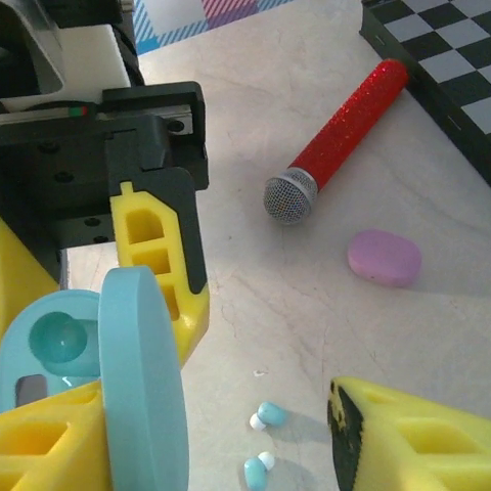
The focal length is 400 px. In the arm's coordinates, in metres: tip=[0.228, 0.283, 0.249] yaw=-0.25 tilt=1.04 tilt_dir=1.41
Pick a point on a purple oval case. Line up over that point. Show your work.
Purple oval case: pixel (383, 255)
Where the gripper would land: (281, 471)
Gap right in the picture ≈ 0.097 m
Gap up in the picture ≈ 0.154 m
Picture right, in the arm's axes = (cos(yaw), sin(yaw)) = (cos(-0.25), sin(-0.25)) = (0.969, -0.247)
Picture up, in the arm's axes = (-sin(yaw), cos(yaw)) = (0.247, 0.969)
Move = gap right × picture right + gap up × picture up = 0.097 × (0.969, -0.247) + 0.154 × (0.247, 0.969) = (0.132, 0.125) m
Goal = tip + move = (0.228, 0.283) + (0.132, 0.125) = (0.360, 0.408) m
Distance to move = √(0.132² + 0.125²) = 0.182 m
Lined up before the move (within 0.02 m)? 0.182 ≥ 0.02, so no
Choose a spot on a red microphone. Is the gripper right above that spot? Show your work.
Red microphone: pixel (338, 138)
Where the gripper would land: (281, 471)
Gap right in the picture ≈ 0.078 m
Gap up in the picture ≈ 0.283 m
Picture right, in the arm's axes = (cos(yaw), sin(yaw)) = (cos(-0.25), sin(-0.25)) = (0.969, -0.247)
Picture up, in the arm's axes = (-sin(yaw), cos(yaw)) = (0.247, 0.969)
Move = gap right × picture right + gap up × picture up = 0.078 × (0.969, -0.247) + 0.283 × (0.247, 0.969) = (0.145, 0.255) m
Goal = tip + move = (0.228, 0.283) + (0.145, 0.255) = (0.373, 0.538) m
Distance to move = √(0.145² + 0.255²) = 0.293 m
Lined up (within 0.02 m)? 0.293 ≥ 0.02, so no
